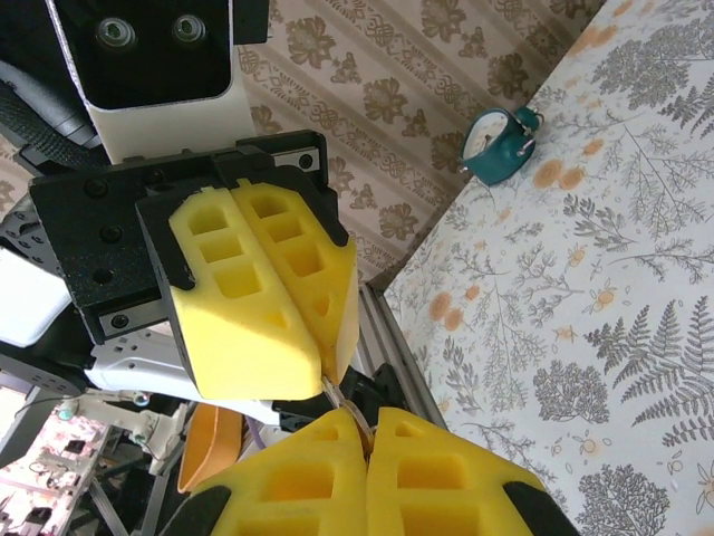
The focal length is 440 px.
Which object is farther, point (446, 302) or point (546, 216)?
point (446, 302)

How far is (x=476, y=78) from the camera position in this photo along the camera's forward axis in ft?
2.194

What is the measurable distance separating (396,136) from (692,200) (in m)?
0.428

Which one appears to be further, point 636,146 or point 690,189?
point 636,146

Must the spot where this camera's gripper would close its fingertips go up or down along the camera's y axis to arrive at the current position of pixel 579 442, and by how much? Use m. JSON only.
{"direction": "down", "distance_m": 0.095}

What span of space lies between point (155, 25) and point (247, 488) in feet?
0.379

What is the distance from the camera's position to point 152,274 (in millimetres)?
150

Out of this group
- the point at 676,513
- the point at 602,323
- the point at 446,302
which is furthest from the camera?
the point at 446,302

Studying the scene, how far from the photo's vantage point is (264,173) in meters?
0.138

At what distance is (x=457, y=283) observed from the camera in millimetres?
547

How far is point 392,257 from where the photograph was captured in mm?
770

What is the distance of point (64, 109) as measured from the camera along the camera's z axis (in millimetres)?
176

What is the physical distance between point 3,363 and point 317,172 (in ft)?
1.254

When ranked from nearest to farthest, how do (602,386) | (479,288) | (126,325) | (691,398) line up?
(126,325)
(691,398)
(602,386)
(479,288)

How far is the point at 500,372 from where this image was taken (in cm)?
42.1

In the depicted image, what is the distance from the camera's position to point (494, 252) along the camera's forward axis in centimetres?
51.6

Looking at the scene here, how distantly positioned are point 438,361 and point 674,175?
29.1 centimetres

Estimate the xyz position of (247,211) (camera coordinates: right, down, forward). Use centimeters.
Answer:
(-3.2, -1.6, 12.4)

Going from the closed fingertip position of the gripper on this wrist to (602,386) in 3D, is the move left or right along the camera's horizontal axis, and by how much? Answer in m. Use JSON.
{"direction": "right", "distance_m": 0.184}

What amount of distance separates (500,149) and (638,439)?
352mm

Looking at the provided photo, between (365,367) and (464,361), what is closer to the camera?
(464,361)

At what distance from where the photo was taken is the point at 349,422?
0.083 meters

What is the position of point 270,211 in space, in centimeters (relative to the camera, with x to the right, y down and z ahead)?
(-2.7, -1.7, 13.3)

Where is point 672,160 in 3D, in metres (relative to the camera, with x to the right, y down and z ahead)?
(0.271, -0.093, 0.374)

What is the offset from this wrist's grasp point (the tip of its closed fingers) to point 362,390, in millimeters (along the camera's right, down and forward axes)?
(1, 109, 423)

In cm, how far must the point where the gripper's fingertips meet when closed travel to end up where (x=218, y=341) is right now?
4.0

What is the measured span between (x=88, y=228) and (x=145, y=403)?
1.290 metres
